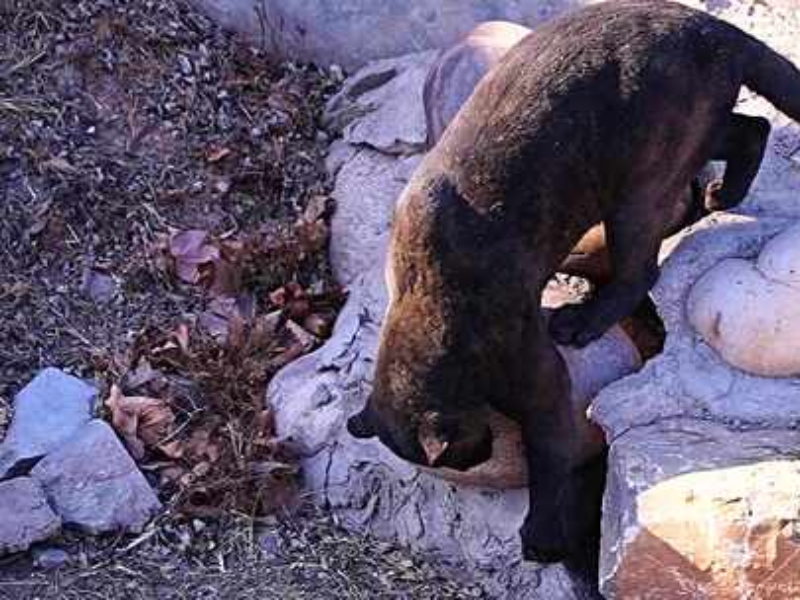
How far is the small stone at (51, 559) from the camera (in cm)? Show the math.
Opposite edges: (32, 560), (70, 557)
True span ~ 10.9 cm
Span in the image = sqrt((70 - 32)**2 + (560 - 557)**2) = 38 px
Focal length ~ 1570 px
Distance = focal length * true span / span in the image = 1570 * 10.9 / 38 = 450.3 cm
